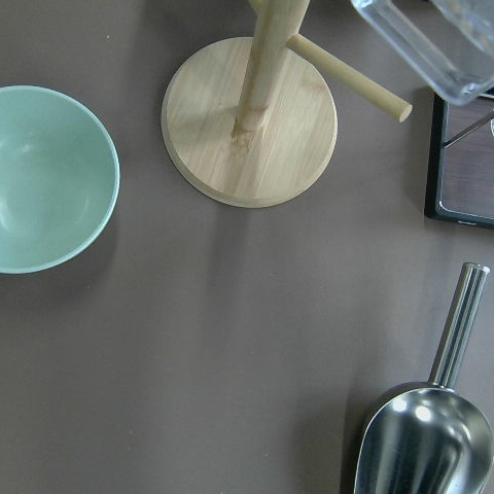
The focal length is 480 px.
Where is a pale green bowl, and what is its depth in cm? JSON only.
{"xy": [20, 170], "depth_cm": 37.1}
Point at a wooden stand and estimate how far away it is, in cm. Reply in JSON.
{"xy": [248, 117], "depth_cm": 37.4}
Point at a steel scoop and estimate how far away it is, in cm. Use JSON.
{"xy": [427, 442], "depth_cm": 35.4}
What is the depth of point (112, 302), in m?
0.375
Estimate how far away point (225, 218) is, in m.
0.395
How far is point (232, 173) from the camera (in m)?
0.391
